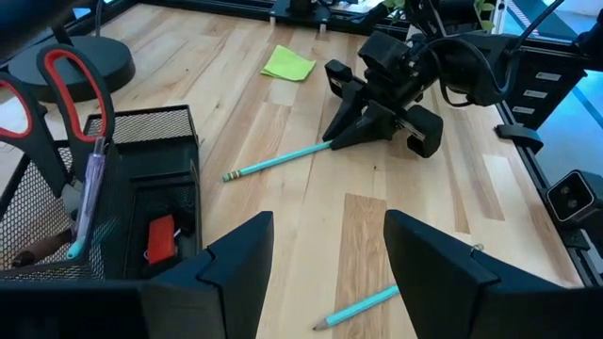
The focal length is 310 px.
Query: Which side of the image, right or left, is nearer to the small red block seen at [162, 234]?
Result: left
Query: Want the small red block seen at [162, 234] closer to the image centre? Push it from which side, left or right?
Result: left
